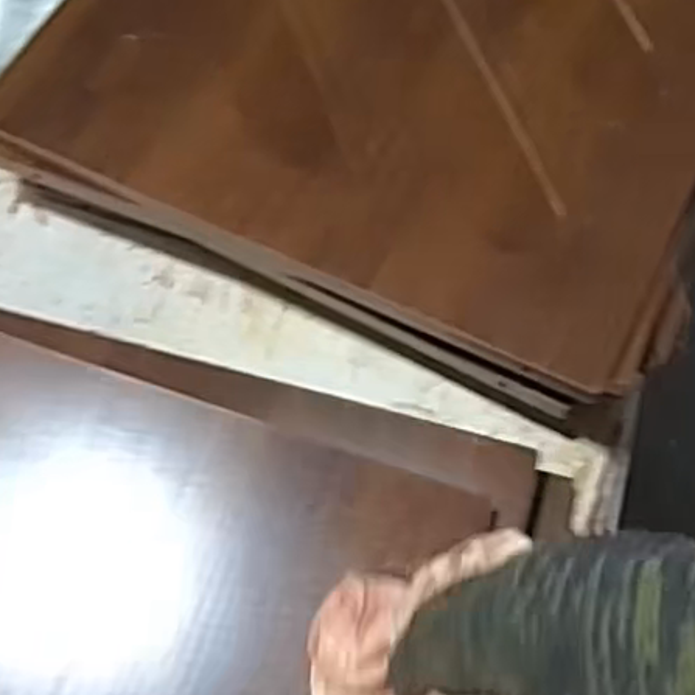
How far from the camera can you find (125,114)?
1.621 ft

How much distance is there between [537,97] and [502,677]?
278 millimetres

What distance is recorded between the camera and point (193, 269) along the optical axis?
535 millimetres

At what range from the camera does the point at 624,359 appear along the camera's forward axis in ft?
1.38

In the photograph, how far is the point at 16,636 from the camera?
1.263 ft

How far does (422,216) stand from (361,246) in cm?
3.2

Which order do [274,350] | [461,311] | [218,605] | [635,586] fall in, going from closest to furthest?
[635,586] → [218,605] → [461,311] → [274,350]

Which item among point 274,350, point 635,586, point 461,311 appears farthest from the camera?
point 274,350

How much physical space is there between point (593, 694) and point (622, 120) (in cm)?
27.4

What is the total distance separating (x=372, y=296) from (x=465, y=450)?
2.97 inches

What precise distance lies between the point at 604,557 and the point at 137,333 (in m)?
0.28

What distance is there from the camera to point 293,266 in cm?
44.5

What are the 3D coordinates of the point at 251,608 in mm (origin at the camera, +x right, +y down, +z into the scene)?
(-36, 96, 391)

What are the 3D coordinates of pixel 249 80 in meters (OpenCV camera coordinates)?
(-0.048, -0.132, 0.494)

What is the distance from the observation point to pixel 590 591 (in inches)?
11.88

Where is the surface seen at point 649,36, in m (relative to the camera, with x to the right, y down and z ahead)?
(0.147, -0.151, 0.483)

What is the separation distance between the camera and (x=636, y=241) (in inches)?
17.14

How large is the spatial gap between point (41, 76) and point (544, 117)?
25.1 cm

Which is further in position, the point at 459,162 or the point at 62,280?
the point at 62,280

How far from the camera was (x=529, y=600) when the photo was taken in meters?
0.30

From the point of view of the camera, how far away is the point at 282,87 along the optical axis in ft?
1.61

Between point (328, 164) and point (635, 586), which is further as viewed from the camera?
point (328, 164)
